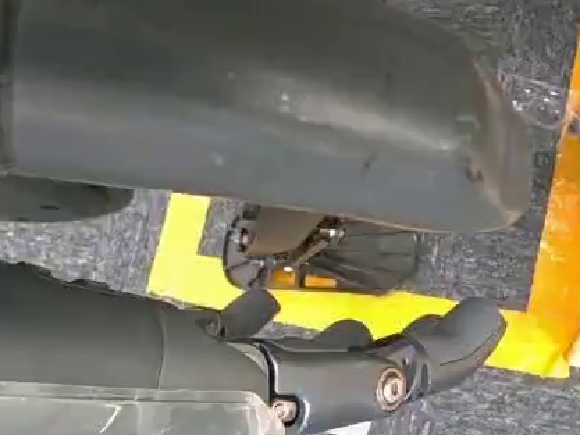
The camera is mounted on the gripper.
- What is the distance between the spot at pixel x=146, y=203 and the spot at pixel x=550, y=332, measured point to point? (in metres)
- 0.517 meters
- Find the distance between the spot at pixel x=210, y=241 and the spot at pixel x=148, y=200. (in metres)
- 0.112 meters
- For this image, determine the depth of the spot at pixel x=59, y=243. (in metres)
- 0.850 meters
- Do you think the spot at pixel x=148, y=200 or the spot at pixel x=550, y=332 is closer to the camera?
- The spot at pixel x=550, y=332
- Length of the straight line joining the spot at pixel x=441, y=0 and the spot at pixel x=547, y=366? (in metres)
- 0.434 meters
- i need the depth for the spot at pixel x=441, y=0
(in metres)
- 0.705 meters
